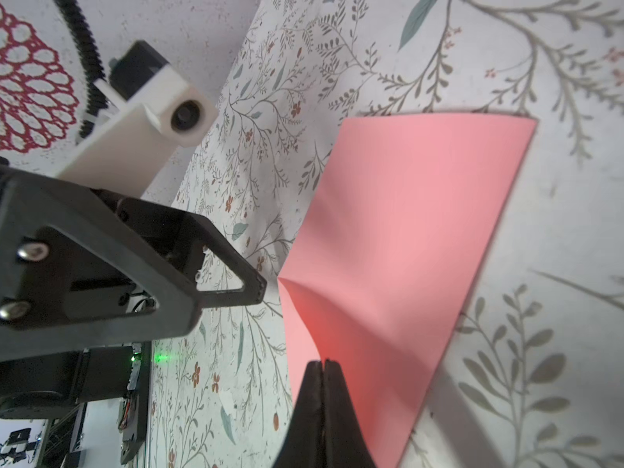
Q1. Looking at this photo, what's the depth of the spot at pixel column 363, row 350? I need it in centimeters. Round it. Just the number.
A1. 12

Q2. Report the depth value at the spot at pixel column 355, row 435. I need it in centimeters. Round it. Just the number.
A2. 6

Q3. The spot at pixel column 222, row 409 — depth? I need it in centimeters. Round it. Just the number.
A3. 21

